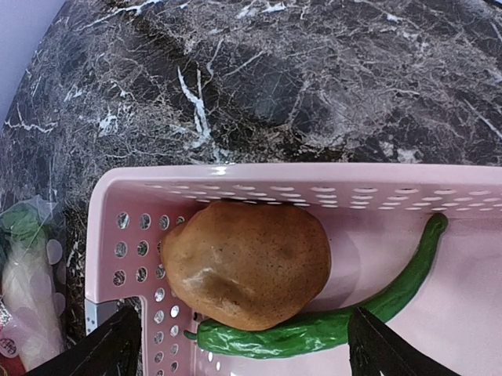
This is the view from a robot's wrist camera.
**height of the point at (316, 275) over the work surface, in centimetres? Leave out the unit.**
4.2

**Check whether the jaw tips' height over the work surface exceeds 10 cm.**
no

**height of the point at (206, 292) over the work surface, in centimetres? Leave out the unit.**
5.6

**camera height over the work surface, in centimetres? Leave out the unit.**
16.4

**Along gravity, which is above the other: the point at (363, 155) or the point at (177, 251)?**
point at (177, 251)

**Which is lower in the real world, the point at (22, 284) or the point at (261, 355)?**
point at (261, 355)

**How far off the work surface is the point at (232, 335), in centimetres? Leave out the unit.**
3.2

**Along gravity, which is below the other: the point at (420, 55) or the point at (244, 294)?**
point at (420, 55)

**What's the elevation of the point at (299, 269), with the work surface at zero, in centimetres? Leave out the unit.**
4.9

